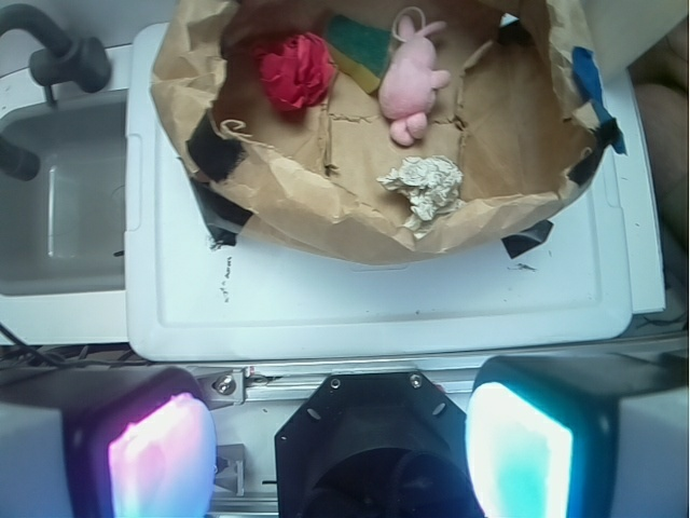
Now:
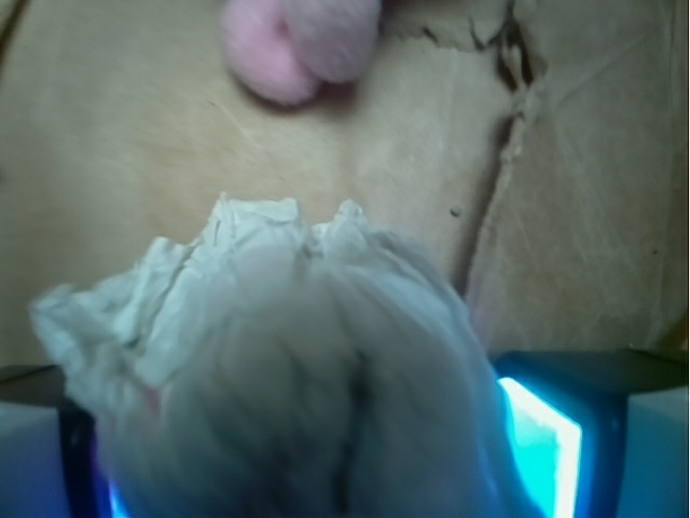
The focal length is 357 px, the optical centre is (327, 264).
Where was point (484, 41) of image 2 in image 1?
[451, 120]
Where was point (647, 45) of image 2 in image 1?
[502, 105]
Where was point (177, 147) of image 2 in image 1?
[383, 160]
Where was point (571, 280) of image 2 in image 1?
[490, 174]
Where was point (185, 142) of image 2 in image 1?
[384, 159]
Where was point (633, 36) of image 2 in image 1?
[496, 104]
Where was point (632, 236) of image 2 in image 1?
[507, 160]
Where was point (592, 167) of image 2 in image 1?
[489, 144]
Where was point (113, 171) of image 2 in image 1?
[369, 168]
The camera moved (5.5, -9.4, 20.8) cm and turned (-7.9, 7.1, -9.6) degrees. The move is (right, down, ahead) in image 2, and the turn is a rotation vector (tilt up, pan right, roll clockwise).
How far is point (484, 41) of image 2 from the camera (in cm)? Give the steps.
Match in image 1: (451, 120)
Lens distortion: too large to triangulate
Depth ≈ 6.9 cm
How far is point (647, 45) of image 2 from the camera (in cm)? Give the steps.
Match in image 1: (502, 105)
Lens distortion: too large to triangulate
Depth ≈ 7.4 cm
